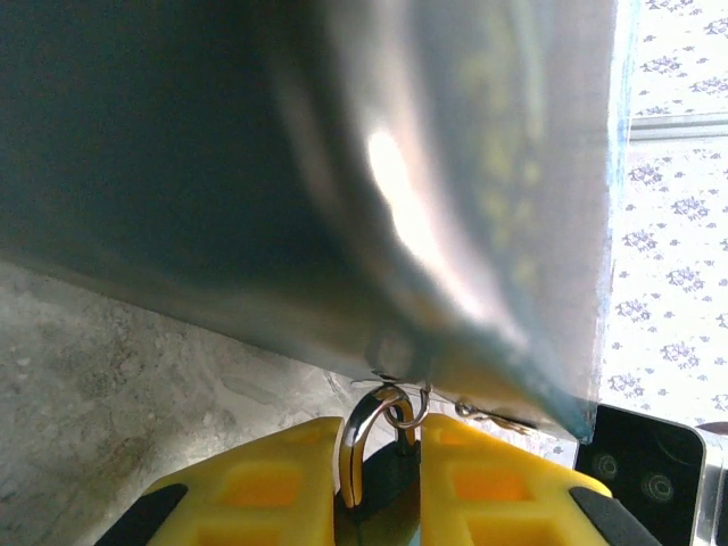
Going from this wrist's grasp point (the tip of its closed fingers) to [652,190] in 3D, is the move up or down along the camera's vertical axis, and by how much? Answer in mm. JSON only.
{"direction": "up", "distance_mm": 169}

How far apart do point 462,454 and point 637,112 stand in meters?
0.81

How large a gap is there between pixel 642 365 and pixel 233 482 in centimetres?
72.4

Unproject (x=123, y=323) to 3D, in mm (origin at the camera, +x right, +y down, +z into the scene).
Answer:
(-44, 9, 82)

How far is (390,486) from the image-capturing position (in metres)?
0.08

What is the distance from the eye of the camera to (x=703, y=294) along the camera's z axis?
0.64m

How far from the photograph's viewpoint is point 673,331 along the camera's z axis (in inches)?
25.18

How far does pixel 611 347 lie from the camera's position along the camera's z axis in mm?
670

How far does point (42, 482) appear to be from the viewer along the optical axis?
0.07 m

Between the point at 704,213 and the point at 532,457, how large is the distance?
0.79m

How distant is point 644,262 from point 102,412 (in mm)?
781

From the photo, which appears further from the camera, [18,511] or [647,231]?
[647,231]

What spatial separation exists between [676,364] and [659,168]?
321 mm

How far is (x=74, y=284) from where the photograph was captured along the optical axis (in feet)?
0.24

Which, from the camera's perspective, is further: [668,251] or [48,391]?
[668,251]

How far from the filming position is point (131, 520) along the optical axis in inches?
2.20

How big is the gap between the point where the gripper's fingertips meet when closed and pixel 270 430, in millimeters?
41

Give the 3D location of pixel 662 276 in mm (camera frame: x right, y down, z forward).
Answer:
(456, 6, 670)

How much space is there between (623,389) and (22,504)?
73.2 cm

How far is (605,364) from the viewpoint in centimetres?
66.6

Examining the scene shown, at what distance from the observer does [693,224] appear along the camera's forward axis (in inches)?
26.60

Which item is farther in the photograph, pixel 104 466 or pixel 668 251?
pixel 668 251

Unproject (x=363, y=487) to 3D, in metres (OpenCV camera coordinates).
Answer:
(0.000, 0.039, 0.081)

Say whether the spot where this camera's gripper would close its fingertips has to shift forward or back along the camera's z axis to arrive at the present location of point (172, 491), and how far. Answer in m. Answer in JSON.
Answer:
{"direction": "back", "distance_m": 0.031}

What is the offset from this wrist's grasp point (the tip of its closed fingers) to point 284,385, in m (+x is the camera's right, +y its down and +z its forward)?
(-0.024, -0.003, 0.033)
